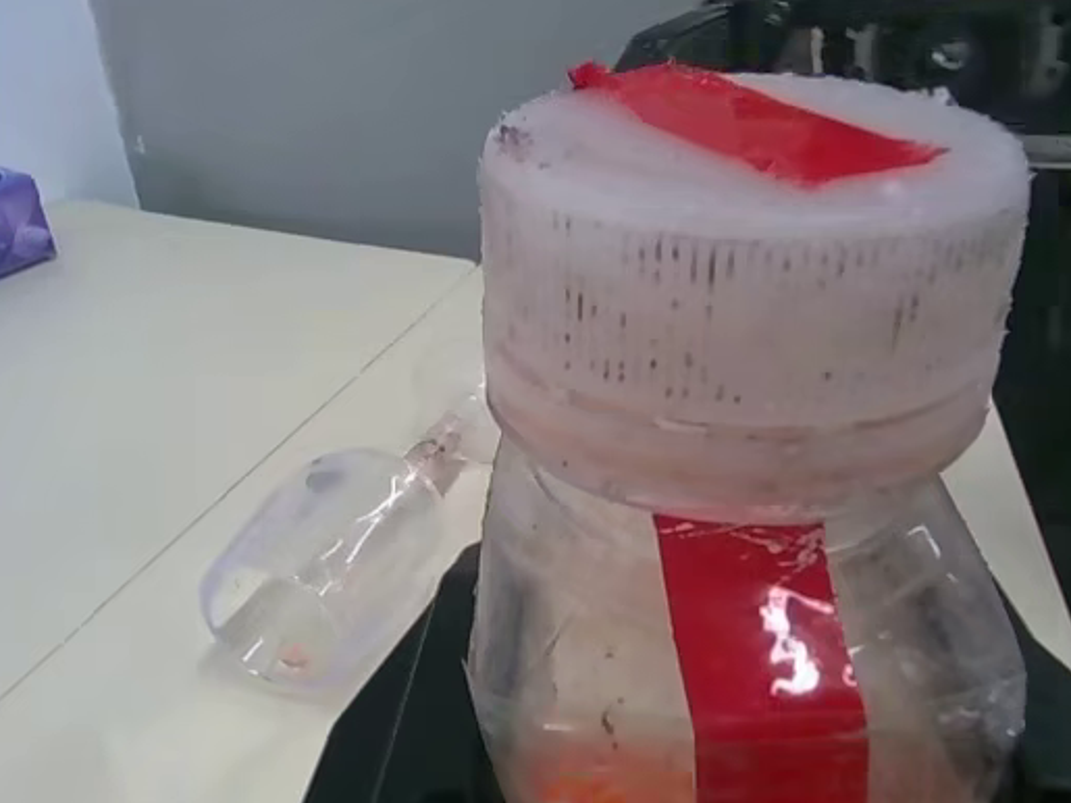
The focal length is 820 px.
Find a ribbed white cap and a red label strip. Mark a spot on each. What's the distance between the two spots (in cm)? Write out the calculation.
Ribbed white cap: at (716, 335), depth ≈ 5.4 cm
Red label strip: at (766, 783), depth ≈ 5.8 cm
Offset in the image plane ≈ 3.1 cm
Depth offset = 5.8 - 5.4 = 0.4 cm
Total distance = √(offset in the image plane² + depth offset²) = √(3.1² + 0.4²) = 3.1 cm
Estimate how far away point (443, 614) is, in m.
0.071
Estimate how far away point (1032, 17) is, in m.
0.164
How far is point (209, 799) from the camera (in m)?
0.249
